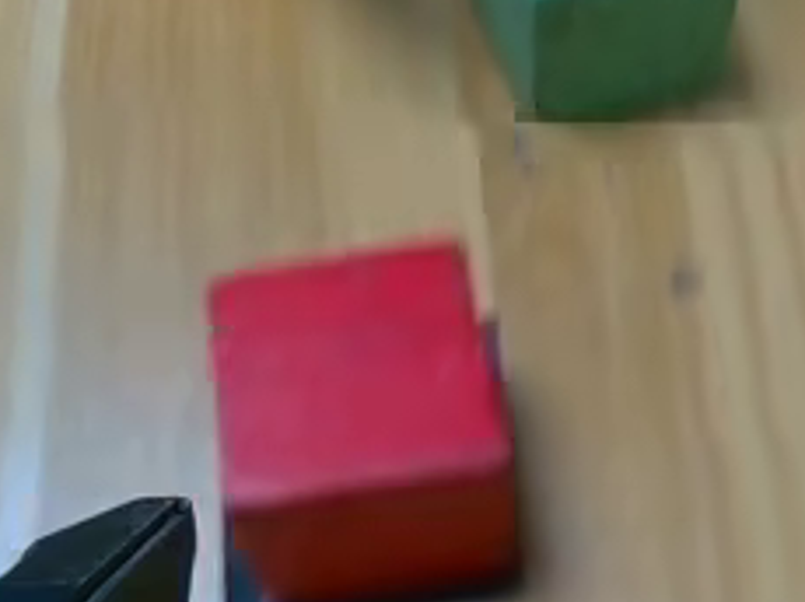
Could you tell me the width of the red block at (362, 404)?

Around 4.0 centimeters across.

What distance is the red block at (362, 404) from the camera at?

Depth: 19.6 centimeters.

